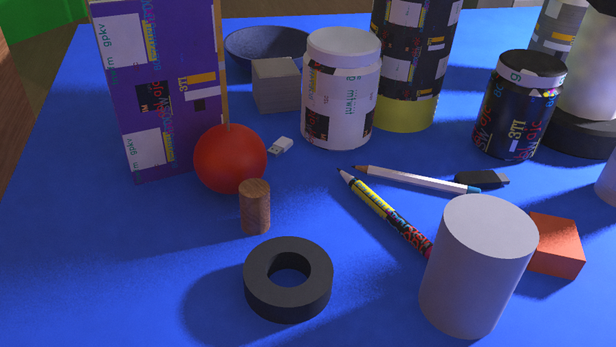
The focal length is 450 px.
### Is the bowl at [266, 44] set back farther from the camera than the plug at [482, 179]?
Yes.

### Which one is closer up, pixel [80, 136] or pixel [181, 124]?
pixel [181, 124]

### For this image, is the camera closer to pixel [206, 51] or not, when compared with pixel [469, 326]?
No.

